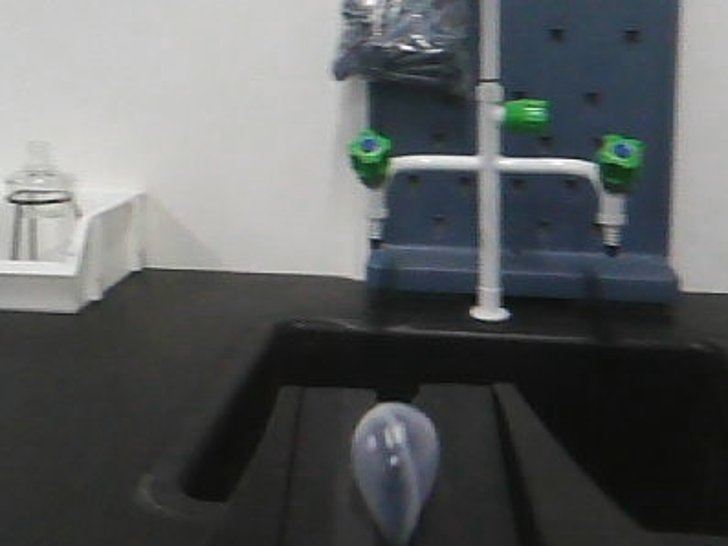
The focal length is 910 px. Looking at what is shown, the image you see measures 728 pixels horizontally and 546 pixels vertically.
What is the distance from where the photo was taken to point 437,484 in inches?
4.08

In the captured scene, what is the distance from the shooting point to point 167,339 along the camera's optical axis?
101.8 cm

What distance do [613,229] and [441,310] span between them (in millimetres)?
258

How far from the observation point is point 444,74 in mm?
1120

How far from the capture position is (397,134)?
1183 millimetres

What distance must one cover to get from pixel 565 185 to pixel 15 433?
2.366ft

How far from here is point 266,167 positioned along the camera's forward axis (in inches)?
49.49

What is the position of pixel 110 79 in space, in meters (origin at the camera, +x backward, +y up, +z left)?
(-1.250, 0.269, 0.350)

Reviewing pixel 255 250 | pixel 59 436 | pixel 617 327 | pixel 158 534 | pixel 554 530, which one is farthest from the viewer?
pixel 255 250

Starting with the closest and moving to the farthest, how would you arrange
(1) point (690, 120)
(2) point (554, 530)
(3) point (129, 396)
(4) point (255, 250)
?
(2) point (554, 530) → (3) point (129, 396) → (1) point (690, 120) → (4) point (255, 250)

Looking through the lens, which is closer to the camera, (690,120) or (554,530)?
(554,530)

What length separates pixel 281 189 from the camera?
126.3 centimetres

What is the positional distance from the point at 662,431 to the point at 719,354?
106 mm

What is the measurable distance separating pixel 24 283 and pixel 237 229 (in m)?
0.30

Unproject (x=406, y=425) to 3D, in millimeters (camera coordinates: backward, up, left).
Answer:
(-107, -18, -5)

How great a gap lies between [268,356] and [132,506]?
0.35 metres

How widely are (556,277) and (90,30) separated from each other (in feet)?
2.34

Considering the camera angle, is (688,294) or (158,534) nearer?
(158,534)

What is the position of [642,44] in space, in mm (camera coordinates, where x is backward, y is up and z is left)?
(-1124, 291, -355)

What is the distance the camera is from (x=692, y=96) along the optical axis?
1164 mm

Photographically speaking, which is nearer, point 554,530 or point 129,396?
point 554,530

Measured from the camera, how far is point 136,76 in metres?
1.25

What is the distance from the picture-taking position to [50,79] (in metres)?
1.26
